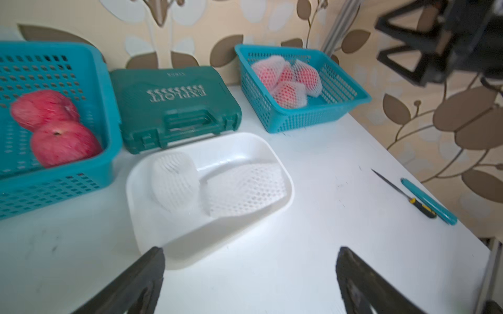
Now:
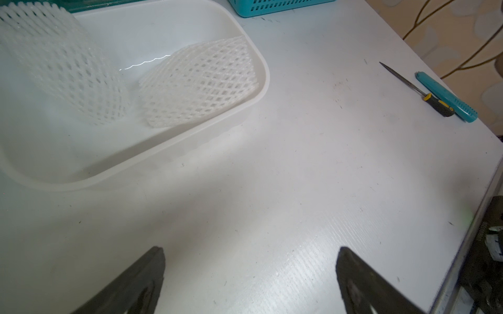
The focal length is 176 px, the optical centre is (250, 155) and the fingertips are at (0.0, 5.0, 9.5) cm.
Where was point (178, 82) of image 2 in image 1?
[235, 190]
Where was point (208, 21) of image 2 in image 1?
[253, 145]
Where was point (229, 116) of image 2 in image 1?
[268, 218]
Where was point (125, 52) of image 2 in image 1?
[199, 161]
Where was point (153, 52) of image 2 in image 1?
[214, 160]
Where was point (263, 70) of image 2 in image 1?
[290, 185]
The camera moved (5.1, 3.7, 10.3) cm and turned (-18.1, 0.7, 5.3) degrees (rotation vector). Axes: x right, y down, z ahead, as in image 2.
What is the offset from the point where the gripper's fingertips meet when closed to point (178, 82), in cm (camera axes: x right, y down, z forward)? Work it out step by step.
In image 1: (235, 190)
Lens distortion: small
With the camera's turn undone = (235, 190) rotated by (18.1, -0.7, -5.3) degrees = (234, 135)
Disparity in x = 234 - 178 = 56 px
Pixels from centre = 234 - 250 = -16 px
Depth = (focal length * move right - pixels from centre * move ahead) / disparity = (176 * 5.1 - (-16) * 10.3) / 56 = (897.6 - (-164.8)) / 56 = 1062.4 / 56 = 19.0 cm
Right of the camera: about -7.7 cm
Down from the camera: about -7.3 cm
Offset = (right, down, depth) - fingertips = (-7.7, -7.3, 19.0) - (0.0, 5.0, 9.5) = (-7.7, -12.3, 9.5) cm
Between the fingers? no
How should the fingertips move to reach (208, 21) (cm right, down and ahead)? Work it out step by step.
In image 1: (253, 145)
Lens distortion: small, but non-square pixels can throw off triangulation
Estimated depth: about 23.8 cm
Right of the camera: about -5.7 cm
Down from the camera: about -17.1 cm
Offset = (right, down, depth) - fingertips = (-5.7, -17.1, 23.8) - (0.0, 5.0, 9.5) = (-5.7, -22.1, 14.3) cm
Between the fingers? no
